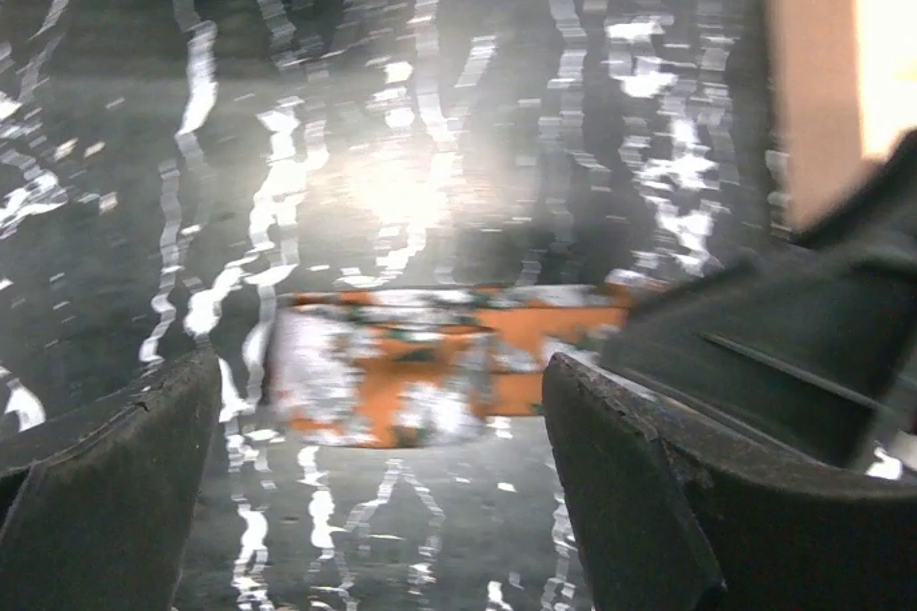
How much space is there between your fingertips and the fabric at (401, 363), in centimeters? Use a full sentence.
From the fingertips, the distance to the fabric at (401, 363) comes to 8.3 centimeters.

